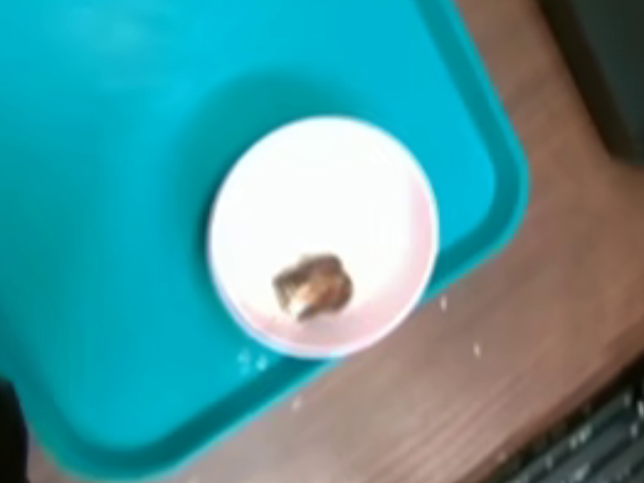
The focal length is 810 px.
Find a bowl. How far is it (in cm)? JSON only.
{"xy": [324, 198], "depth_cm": 44.0}
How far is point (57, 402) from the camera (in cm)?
40.0
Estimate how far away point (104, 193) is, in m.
0.41
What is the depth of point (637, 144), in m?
0.51
